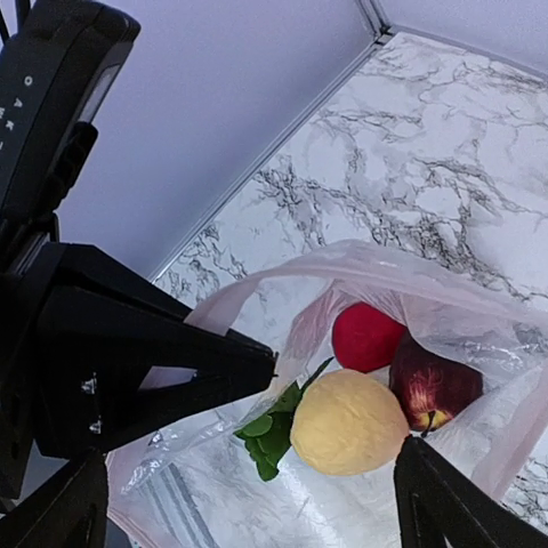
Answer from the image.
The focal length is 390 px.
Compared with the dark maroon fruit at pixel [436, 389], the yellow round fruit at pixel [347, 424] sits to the left in the photo.
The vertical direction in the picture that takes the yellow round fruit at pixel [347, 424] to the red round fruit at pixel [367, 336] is up.
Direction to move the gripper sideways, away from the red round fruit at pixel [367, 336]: left.
